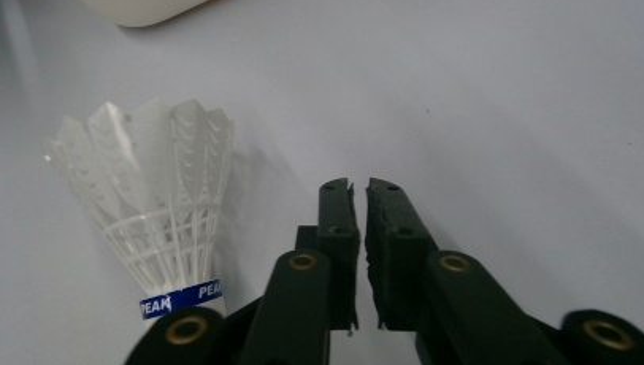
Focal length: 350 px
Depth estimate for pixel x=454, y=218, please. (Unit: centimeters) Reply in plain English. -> Relative to the camera, pixel x=454, y=218 sits at a depth of 13.5 cm.
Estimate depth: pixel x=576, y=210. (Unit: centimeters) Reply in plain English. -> Along the camera's viewing axis, pixel x=576, y=210 is 13.0 cm out.
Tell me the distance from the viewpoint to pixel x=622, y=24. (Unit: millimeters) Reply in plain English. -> The distance from the camera to pixel x=622, y=24 is 164 mm.
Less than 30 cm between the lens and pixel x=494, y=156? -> yes
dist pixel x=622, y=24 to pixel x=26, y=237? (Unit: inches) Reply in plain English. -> Measured in 3D, the distance from pixel x=622, y=24 to pixel x=26, y=237 is 11.7 in.
